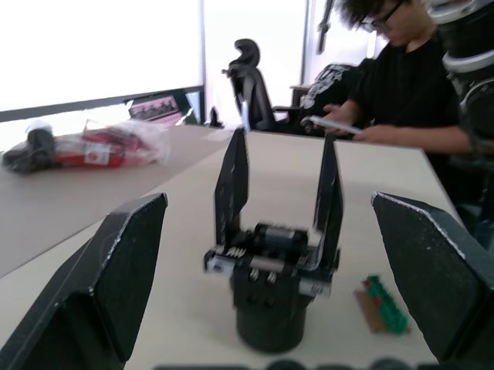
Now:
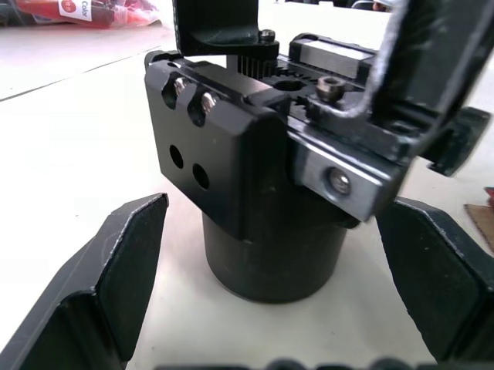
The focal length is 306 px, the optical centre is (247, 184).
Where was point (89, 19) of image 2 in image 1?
[106, 164]
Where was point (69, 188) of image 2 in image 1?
hidden
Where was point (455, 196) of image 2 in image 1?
[351, 286]
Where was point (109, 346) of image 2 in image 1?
on the gripper
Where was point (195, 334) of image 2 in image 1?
out of view
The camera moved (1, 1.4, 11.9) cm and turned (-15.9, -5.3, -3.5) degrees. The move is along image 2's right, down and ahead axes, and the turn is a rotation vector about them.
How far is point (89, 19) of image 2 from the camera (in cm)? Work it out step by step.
Match in image 1: (106, 164)
Lens distortion: small
With the camera's turn undone = (106, 164) rotated by (15.9, 5.3, 3.5) degrees = (136, 69)
Parallax in y = 69 − 19 = 50 px
Pixels from centre = 69 − 184 = -115 px
Depth = (focal length × move down − pixels from centre × move ahead) ÷ parallax = (306 × 1.4 − (-115) × 11.9) ÷ 50 = (428.4 − (-1368.5)) ÷ 50 = 1796.9 ÷ 50 = 35.9 cm
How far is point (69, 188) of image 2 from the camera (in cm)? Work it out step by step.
Match in image 1: hidden, so can't triangulate
Depth ≈ 13.7 cm
